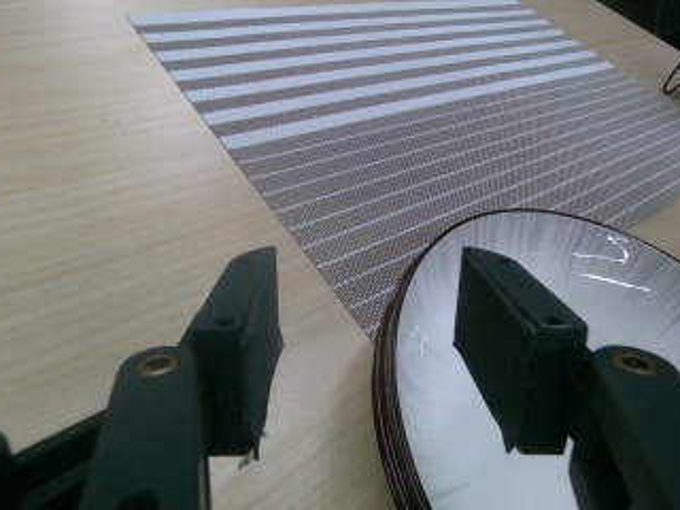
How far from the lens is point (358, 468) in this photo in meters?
0.168

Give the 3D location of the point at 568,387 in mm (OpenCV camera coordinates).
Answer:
(36, 21, 73)

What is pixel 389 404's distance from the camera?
0.135 meters

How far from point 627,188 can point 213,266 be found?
310 mm

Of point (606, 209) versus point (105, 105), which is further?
point (606, 209)

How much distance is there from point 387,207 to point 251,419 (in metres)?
0.196

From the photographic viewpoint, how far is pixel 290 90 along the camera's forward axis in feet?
1.014

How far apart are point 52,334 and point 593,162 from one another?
370 mm

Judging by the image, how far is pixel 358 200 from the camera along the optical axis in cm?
25.8

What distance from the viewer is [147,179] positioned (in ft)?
0.742

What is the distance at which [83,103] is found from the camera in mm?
248

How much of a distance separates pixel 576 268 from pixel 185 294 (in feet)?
0.597

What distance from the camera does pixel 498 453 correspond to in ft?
0.579

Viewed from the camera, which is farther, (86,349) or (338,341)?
(338,341)

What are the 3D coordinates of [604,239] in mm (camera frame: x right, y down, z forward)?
(125, -8, 221)

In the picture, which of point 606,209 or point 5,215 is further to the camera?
point 606,209

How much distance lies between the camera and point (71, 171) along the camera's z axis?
21.7cm

